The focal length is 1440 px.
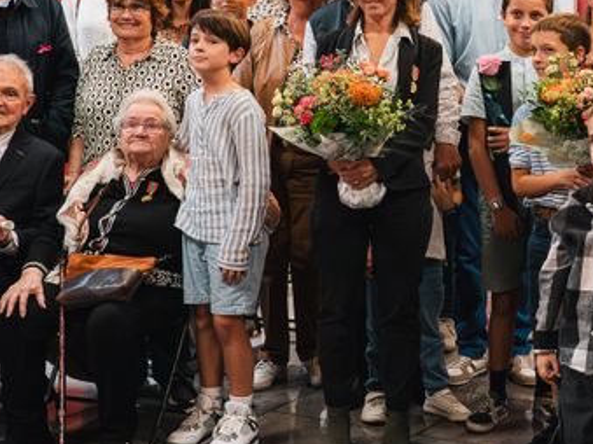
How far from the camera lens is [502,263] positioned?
4.89 m

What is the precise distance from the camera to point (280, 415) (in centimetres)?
522

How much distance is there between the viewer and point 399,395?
4670 millimetres

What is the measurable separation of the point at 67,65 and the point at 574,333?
2.50m

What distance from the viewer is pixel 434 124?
15.7 ft

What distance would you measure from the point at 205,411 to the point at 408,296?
83 centimetres

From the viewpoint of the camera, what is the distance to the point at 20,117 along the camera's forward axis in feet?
16.6

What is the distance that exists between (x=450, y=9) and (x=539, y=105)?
153 cm

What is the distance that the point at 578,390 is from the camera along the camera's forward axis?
3860 millimetres

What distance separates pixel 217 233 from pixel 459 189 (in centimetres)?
91

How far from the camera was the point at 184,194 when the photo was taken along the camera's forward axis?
16.0ft

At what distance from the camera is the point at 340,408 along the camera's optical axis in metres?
4.69

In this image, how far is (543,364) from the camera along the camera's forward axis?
3.97 metres

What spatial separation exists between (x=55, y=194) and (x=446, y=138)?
53.8 inches

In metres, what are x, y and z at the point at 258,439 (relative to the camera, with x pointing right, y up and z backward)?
(-0.13, -0.74, -4.92)

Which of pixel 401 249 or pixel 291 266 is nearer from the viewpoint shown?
pixel 401 249

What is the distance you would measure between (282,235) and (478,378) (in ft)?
3.11

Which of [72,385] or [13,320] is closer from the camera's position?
[13,320]

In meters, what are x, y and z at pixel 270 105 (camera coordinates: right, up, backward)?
(-0.10, 0.44, -5.41)

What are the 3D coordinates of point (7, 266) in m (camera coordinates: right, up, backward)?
(-0.97, -0.15, -4.95)
